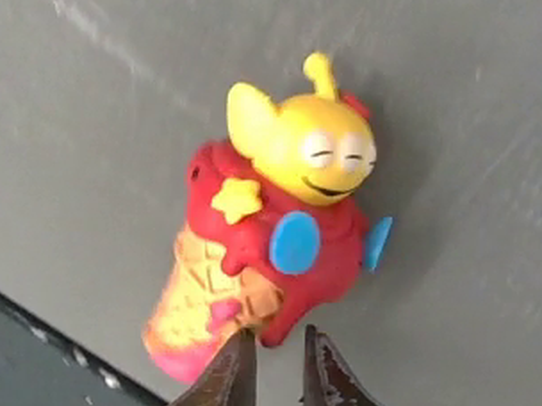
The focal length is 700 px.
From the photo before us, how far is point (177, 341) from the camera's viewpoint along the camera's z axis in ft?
0.479

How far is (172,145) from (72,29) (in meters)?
0.036

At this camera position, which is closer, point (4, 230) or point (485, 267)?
point (485, 267)

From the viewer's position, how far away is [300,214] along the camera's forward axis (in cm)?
13.3

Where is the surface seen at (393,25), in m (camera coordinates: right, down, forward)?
(0.027, -0.038, 0.154)

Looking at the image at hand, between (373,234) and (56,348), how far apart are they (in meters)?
0.093

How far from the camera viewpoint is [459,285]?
0.160m

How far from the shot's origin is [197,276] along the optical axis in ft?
0.459

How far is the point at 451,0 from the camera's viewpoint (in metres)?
0.150

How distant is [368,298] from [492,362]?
1.30 inches

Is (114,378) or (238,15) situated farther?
(114,378)

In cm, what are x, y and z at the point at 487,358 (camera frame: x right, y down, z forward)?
(5.1, 3.7, 16.1)

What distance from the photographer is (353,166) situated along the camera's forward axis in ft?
0.451

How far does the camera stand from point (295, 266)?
132 millimetres

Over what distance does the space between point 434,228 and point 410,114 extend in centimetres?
2.6

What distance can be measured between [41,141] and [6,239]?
2.8 centimetres

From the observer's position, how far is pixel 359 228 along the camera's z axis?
144mm

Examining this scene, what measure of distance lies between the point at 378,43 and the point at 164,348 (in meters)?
0.081

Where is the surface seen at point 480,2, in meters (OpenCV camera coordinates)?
(0.044, -0.042, 0.149)

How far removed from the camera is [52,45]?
17.2 cm
